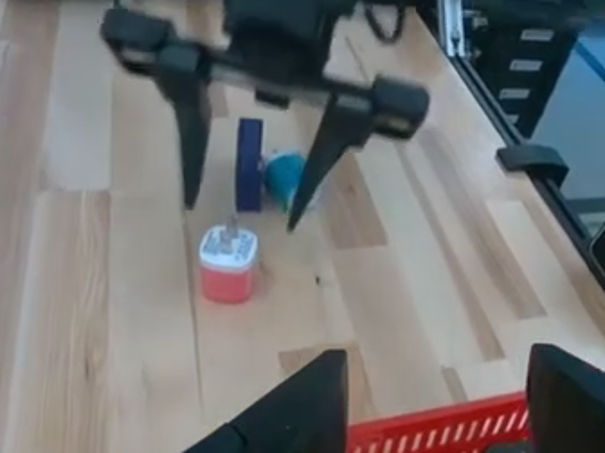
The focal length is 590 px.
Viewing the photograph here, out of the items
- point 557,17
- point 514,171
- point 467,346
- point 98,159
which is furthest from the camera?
point 557,17

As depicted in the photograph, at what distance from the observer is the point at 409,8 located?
682 millimetres

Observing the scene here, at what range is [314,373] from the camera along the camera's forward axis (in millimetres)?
92

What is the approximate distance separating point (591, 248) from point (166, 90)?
0.298 meters

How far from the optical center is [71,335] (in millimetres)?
330

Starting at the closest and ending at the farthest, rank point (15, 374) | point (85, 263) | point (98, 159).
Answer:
point (15, 374) < point (85, 263) < point (98, 159)

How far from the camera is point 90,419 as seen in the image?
0.968 ft

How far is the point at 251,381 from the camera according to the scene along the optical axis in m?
0.315

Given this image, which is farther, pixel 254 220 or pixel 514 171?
pixel 514 171

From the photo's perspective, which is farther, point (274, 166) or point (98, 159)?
point (98, 159)

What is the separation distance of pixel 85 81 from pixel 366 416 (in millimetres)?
360

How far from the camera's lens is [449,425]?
0.248 m

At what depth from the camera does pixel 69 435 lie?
0.947ft

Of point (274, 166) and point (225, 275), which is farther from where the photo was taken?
point (274, 166)

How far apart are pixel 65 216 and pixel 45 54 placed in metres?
0.201

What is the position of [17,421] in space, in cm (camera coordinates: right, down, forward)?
(-13.4, 9.3, 29.3)

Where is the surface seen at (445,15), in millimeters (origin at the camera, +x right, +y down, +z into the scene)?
(153, -224, 618)

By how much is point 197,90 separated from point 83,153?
0.467 ft

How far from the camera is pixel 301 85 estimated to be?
0.341 m

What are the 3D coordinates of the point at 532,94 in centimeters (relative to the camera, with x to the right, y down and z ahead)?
(31.9, -18.5, 78.6)

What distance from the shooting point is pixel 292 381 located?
0.291 ft

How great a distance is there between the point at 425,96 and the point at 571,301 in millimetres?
173

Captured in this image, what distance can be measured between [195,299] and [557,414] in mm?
287
